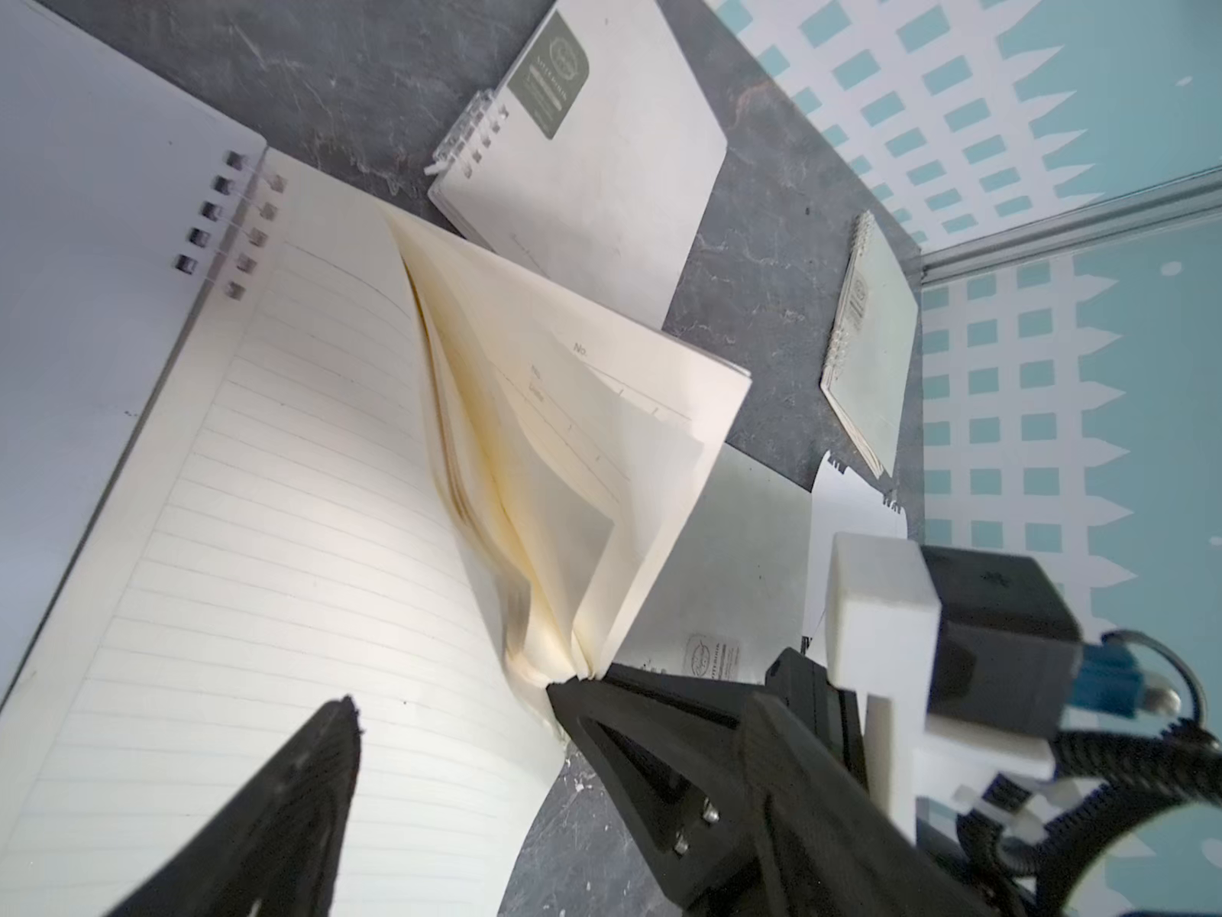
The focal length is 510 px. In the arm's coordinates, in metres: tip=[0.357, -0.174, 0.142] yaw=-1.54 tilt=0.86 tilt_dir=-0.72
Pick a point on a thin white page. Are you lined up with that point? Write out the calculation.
Thin white page: at (266, 587)
Where the gripper would land if lowered straight down: (332, 622)
Gap right in the picture ≈ -0.024 m
Gap up in the picture ≈ 0.014 m
Picture right, in the arm's axes = (cos(yaw), sin(yaw)) = (cos(-1.54), sin(-1.54)) = (0.031, -1.000)
Picture up, in the arm's axes = (-sin(yaw), cos(yaw)) = (1.000, 0.031)
Move = gap right * picture right + gap up * picture up = -0.024 * (0.031, -1.000) + 0.014 * (1.000, 0.031) = (0.013, 0.024) m
Target = tip + move = (0.357, -0.174) + (0.013, 0.024) = (0.370, -0.150) m
Distance to move = sqrt(0.013^2 + 0.024^2) = 0.027 m
Lined up (within 0.02 m)? 0.027 >= 0.02, so no
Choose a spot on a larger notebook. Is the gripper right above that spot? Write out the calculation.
Larger notebook: at (418, 466)
Where the gripper would land if lowered straight down: (332, 622)
Gap right in the picture ≈ 0.033 m
Gap up in the picture ≈ 0.057 m
Picture right, in the arm's axes = (cos(yaw), sin(yaw)) = (cos(-1.54), sin(-1.54)) = (0.031, -1.000)
Picture up, in the arm's axes = (-sin(yaw), cos(yaw)) = (1.000, 0.031)
Move = gap right * picture right + gap up * picture up = 0.033 * (0.031, -1.000) + 0.057 * (1.000, 0.031) = (0.058, -0.031) m
Target = tip + move = (0.357, -0.174) + (0.058, -0.031) = (0.415, -0.205) m
Distance to move = sqrt(0.058^2 + (-0.031)^2) = 0.066 m
Lined up (within 0.02 m)? 0.066 >= 0.02, so no
